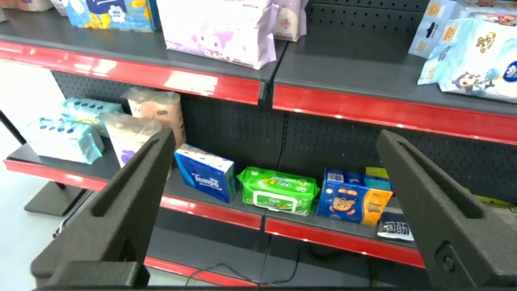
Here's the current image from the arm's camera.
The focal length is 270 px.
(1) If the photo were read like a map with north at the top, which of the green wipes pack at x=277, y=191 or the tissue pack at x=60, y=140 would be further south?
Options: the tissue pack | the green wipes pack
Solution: the green wipes pack
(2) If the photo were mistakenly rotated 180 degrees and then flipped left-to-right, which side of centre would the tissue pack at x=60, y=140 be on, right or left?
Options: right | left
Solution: left
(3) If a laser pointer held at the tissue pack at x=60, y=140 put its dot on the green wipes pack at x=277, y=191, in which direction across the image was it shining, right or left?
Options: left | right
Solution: right
